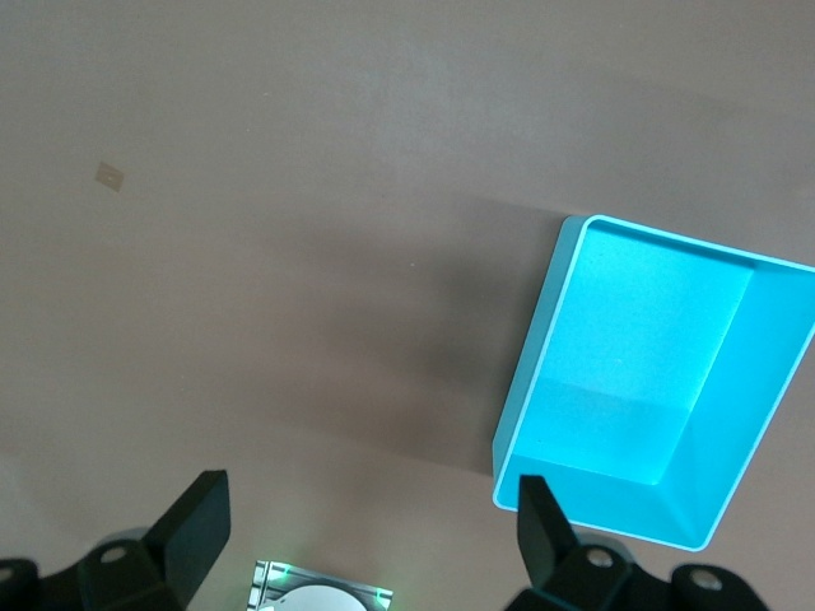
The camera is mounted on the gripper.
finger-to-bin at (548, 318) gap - 0.35m
